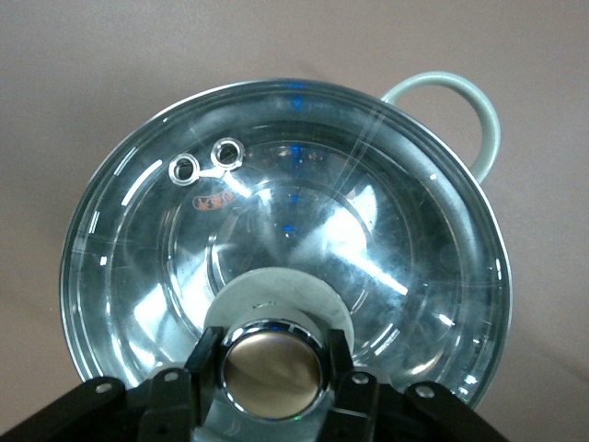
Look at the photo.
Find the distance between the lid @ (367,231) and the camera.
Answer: 8.4 in
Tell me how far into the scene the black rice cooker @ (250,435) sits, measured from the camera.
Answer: I don't see a black rice cooker.
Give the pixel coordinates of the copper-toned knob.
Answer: (272,368)
